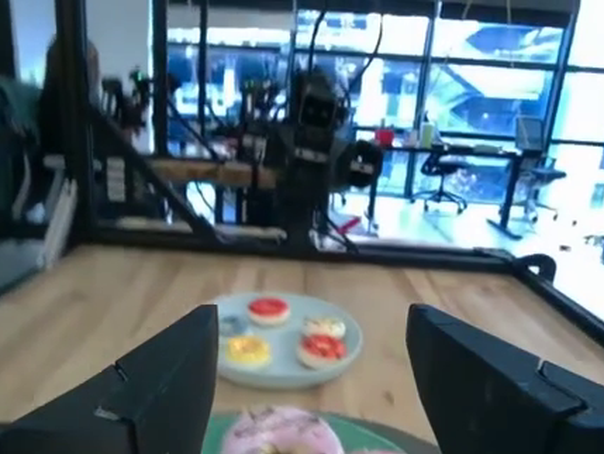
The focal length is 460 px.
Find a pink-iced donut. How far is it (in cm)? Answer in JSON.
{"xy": [279, 437], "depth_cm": 30.7}
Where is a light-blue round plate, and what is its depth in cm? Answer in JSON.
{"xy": [283, 374], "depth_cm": 41.5}
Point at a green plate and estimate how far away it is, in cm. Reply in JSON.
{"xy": [358, 439], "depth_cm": 32.6}
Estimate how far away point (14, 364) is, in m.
0.43
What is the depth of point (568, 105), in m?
4.12
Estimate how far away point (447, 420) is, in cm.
9.1
